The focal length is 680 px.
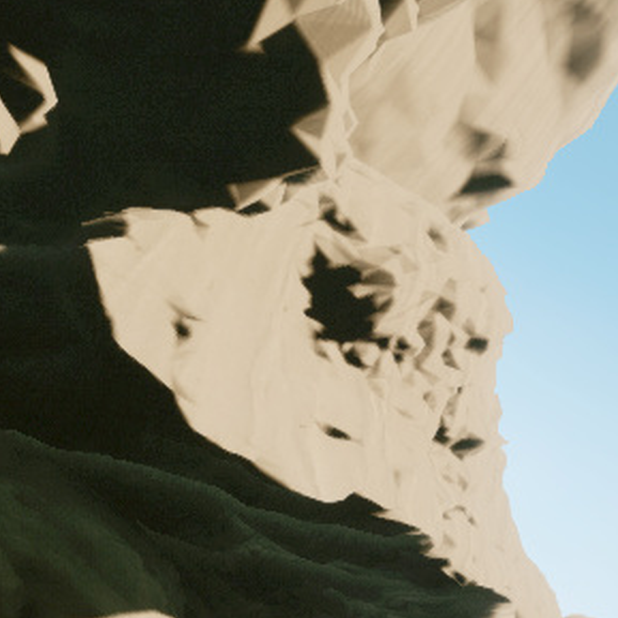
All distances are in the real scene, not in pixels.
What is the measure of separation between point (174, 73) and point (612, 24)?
73.3 ft

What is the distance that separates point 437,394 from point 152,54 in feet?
35.4

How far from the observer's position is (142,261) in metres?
12.4

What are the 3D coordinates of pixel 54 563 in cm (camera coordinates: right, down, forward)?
(-557, 545, 1474)

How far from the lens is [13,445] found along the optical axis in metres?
20.3

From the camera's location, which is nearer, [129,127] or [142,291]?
[142,291]

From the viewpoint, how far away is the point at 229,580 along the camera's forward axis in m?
25.8

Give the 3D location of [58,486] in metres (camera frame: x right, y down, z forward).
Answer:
(-7.19, 5.00, 19.20)

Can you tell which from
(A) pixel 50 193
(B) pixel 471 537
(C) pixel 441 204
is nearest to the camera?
(A) pixel 50 193

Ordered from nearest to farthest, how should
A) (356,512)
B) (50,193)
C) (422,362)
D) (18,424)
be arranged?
(18,424), (356,512), (50,193), (422,362)

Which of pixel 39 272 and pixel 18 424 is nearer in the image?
pixel 18 424

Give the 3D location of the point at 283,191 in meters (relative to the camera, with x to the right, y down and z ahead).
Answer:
(-0.67, -2.80, 15.92)

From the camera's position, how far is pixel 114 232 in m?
12.9

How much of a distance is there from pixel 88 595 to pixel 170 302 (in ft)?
22.6

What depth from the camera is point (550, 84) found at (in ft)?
96.0

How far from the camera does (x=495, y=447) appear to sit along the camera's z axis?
31.2 meters

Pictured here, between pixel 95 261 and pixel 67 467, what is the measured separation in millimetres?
12150

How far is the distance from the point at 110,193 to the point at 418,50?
11718 millimetres

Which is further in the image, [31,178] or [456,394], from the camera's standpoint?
[456,394]

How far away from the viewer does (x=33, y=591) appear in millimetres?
13752

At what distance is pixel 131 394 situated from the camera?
11.4 metres

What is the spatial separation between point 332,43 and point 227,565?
1910cm

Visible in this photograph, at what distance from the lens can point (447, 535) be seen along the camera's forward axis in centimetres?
1926
